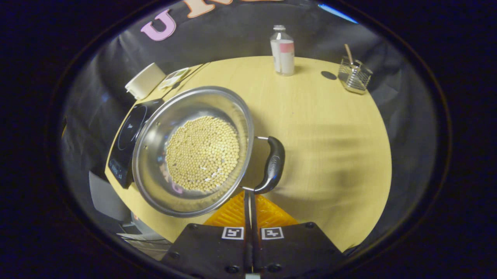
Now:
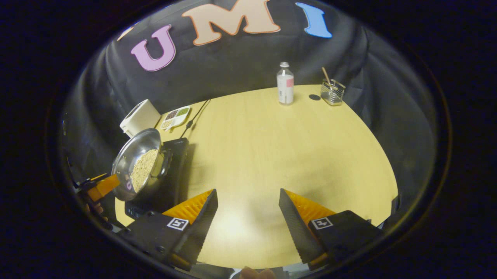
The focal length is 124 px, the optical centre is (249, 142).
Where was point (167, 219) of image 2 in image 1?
on the gripper
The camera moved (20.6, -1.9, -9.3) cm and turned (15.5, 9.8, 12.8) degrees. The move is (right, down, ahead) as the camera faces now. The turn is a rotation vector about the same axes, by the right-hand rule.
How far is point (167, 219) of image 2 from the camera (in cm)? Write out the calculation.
Match in image 1: it moves with the camera, so can't triangulate
Depth ~ 6.2 cm
